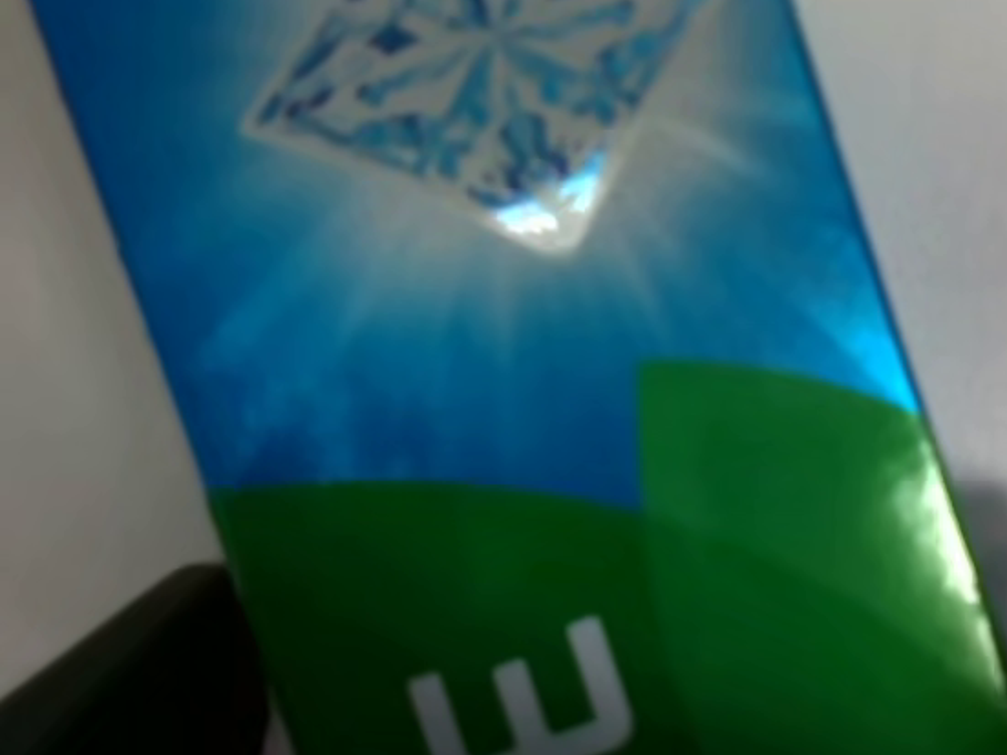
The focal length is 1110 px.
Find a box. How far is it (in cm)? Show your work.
Location: (529, 353)
Opposite edges: (191, 443), (862, 220)
Size in the image = sqrt((862 - 191)^2 + (443 - 220)^2) = 707 px
Physical size: about 5.3 cm
Depth = focal length * physical size / size in the image = 1110 * 5.3 / 707 = 8.3 cm
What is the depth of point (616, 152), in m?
0.084
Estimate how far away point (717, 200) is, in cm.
8.5
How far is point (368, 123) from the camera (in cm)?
8.3
